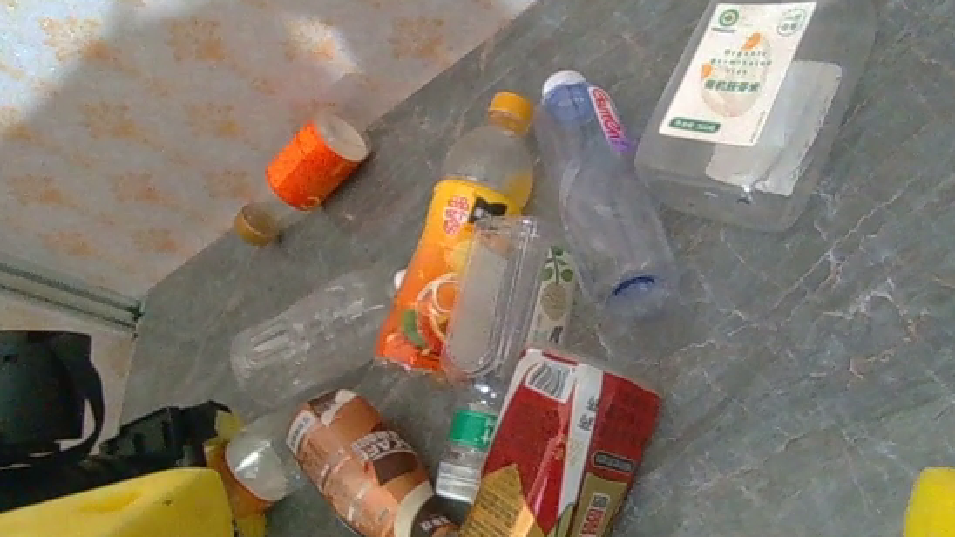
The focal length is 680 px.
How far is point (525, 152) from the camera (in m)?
0.476
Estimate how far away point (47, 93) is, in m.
0.608
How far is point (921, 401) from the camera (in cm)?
29.3
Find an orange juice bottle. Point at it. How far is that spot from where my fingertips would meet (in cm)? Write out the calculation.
Where the fingertips would meet: at (567, 500), depth ~ 9.3 cm
Orange juice bottle: at (490, 163), depth ~ 45.6 cm
Ahead = object depth - fingertip depth = 45.6 - 9.3 = 36.3 cm
Right of the fingertips ~ -5.0 cm
Down from the fingertips ~ -8.9 cm
Distance = sqrt(ahead**2 + right**2 + down**2) = sqrt(36.3**2 + (-5.0)**2 + (-8.9)**2) = 37.7 cm
